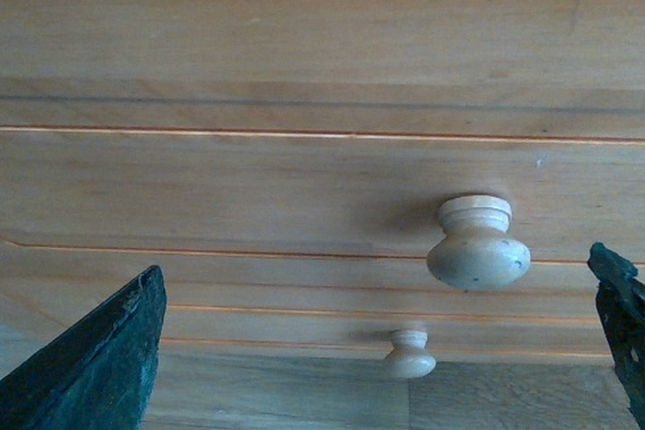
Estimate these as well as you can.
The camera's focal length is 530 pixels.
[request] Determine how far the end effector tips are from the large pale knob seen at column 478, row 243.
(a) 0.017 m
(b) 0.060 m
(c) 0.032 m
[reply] c
